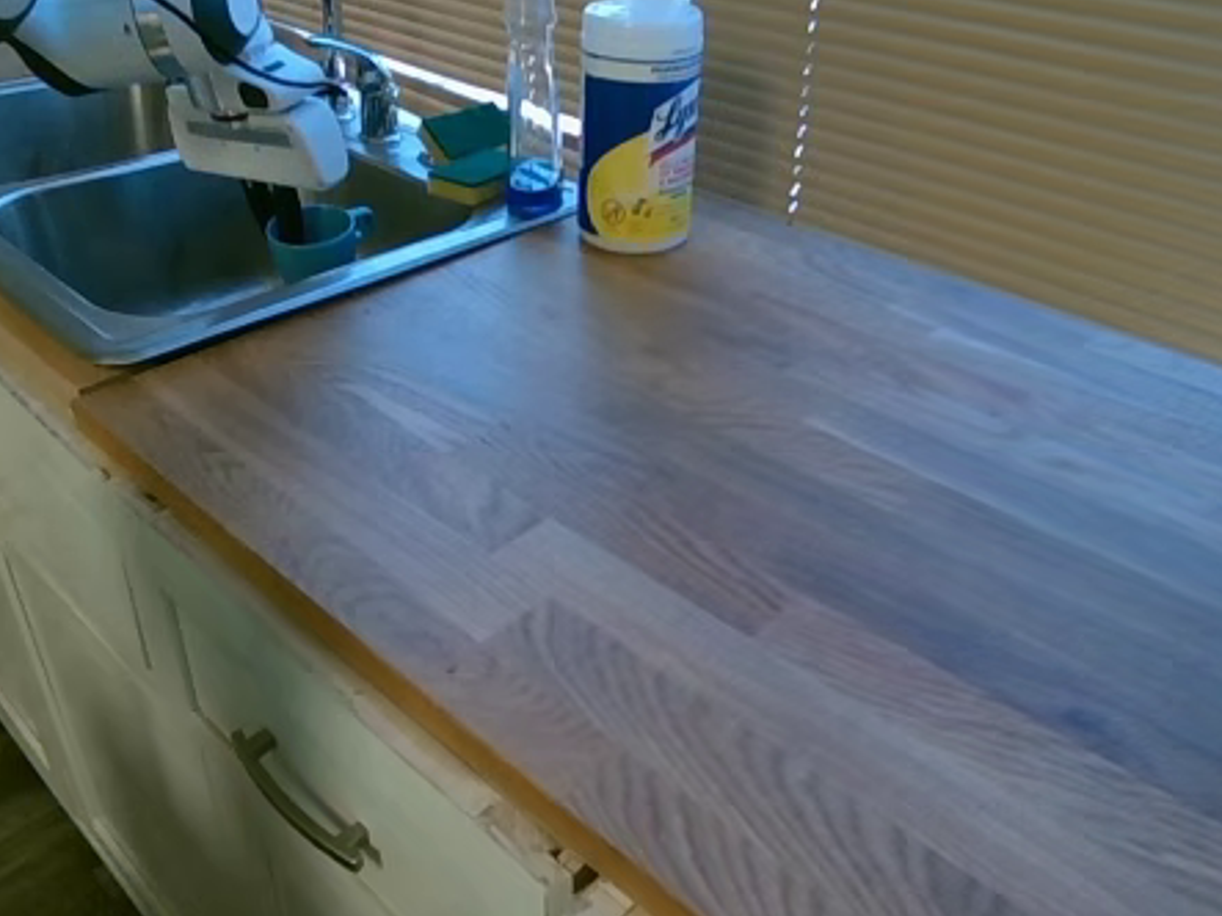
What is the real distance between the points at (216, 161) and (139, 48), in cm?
20.8
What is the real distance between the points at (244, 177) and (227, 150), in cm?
3.2
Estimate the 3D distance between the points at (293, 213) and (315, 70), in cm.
15.6
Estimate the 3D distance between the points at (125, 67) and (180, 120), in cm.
18.5
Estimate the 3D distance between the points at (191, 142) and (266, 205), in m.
0.09
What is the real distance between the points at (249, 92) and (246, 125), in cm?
5.9
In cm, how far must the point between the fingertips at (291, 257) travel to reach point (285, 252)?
1.8
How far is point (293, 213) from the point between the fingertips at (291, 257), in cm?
5.2
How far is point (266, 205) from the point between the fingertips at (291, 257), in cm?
6.2
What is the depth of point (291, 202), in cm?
103.5
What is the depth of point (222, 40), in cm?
83.0
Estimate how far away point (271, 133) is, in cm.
96.2
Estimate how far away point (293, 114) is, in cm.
92.6
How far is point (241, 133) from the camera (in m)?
0.99
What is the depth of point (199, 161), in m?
1.04
